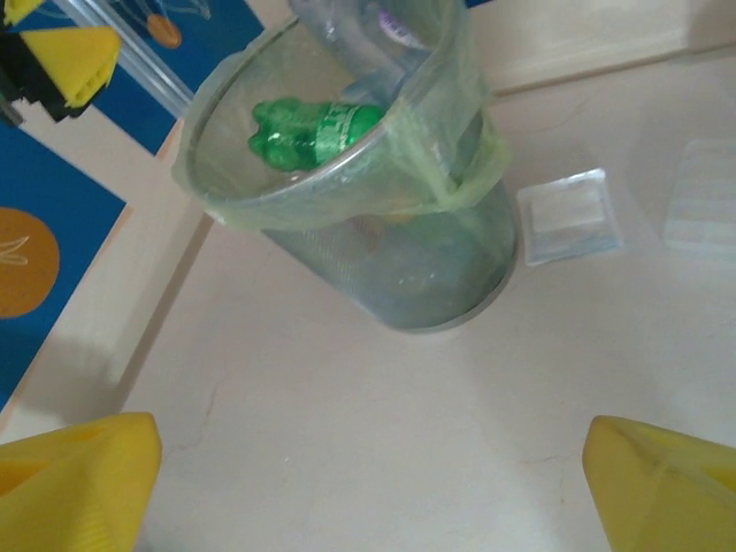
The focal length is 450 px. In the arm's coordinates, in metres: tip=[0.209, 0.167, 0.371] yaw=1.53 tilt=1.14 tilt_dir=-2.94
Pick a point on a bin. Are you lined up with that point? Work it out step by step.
Bin: at (414, 276)
Going straight down, the gripper lands at: (580, 551)
Offset right in the picture ≈ -0.080 m
Offset up in the picture ≈ 0.214 m
Picture right, in the arm's axes = (cos(yaw), sin(yaw)) = (cos(1.53), sin(1.53)) = (0.041, 0.999)
Picture up, in the arm's axes = (-sin(yaw), cos(yaw)) = (-0.999, 0.041)
Move = offset right · picture right + offset up · picture up = -0.080 · (0.041, 0.999) + 0.214 · (-0.999, 0.041) = (-0.217, -0.071) m
New position = tip + move = (0.209, 0.167) + (-0.217, -0.071) = (-0.008, 0.096) m
Length of the move = √((-0.217)² + (-0.071)²) = 0.228 m
Lined up (within 0.02 m)? 0.228 ≥ 0.02, so no
